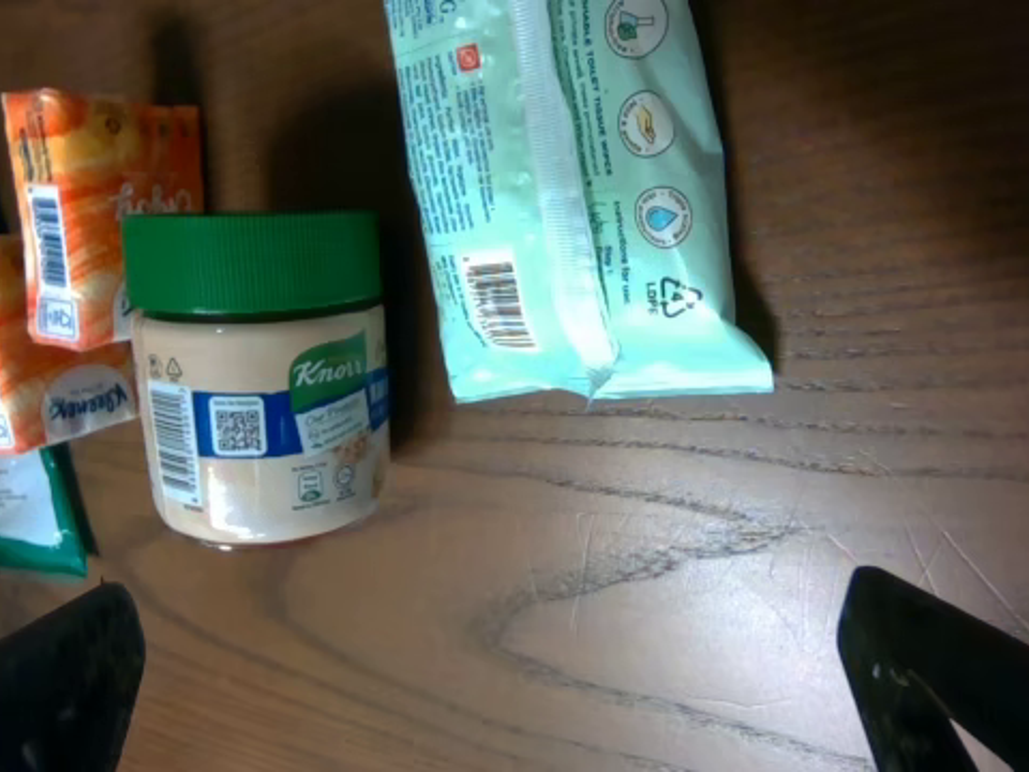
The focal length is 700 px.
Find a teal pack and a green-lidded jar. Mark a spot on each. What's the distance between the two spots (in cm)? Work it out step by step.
Teal pack: pixel (564, 153), depth ~ 15.0 cm
Green-lidded jar: pixel (256, 286), depth ~ 15.9 cm
Gap in the image plane ~ 7.5 cm
Depth gap = 15.9 - 15.0 = 0.9 cm
Distance = sqrt(gap in the image plane**2 + depth gap**2) = sqrt(7.5**2 + 0.9**2) = 7.6 cm
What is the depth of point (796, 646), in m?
0.18
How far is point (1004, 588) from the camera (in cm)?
15.1
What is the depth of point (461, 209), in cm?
16.9
